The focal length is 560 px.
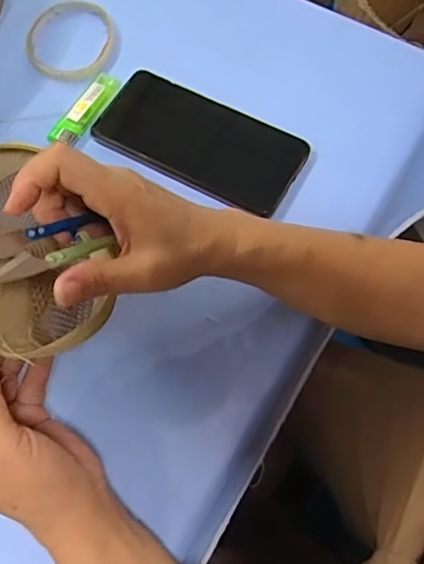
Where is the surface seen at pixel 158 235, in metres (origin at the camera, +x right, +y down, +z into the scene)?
(-0.029, -0.026, 0.308)

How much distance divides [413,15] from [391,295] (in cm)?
58.1

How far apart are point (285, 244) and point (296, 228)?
22 mm

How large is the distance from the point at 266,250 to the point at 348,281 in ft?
0.188

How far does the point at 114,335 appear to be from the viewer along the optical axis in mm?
389

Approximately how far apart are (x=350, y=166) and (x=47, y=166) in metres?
0.355

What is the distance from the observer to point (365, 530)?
0.537 m

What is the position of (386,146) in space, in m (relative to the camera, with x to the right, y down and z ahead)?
(0.170, -0.133, 0.535)

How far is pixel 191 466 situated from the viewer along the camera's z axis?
0.370m

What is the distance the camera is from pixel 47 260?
294mm

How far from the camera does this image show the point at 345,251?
0.357m

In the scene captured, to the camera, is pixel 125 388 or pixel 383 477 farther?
pixel 383 477

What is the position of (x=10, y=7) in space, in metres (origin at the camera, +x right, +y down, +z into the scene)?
(-0.203, -0.276, 0.554)

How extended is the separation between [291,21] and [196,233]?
0.305 metres

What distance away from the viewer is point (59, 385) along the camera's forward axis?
0.379 m

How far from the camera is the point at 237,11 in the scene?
0.542 m

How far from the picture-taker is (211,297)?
40.1 cm

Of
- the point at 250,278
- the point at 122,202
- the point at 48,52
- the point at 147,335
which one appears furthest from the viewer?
the point at 48,52

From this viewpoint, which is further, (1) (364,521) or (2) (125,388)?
(1) (364,521)

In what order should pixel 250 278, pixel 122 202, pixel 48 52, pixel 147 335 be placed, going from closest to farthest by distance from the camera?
pixel 122 202, pixel 250 278, pixel 147 335, pixel 48 52

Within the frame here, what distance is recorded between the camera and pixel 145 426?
37.5 cm

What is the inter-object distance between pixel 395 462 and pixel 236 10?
0.470 m

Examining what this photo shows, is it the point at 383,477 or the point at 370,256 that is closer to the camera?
the point at 370,256
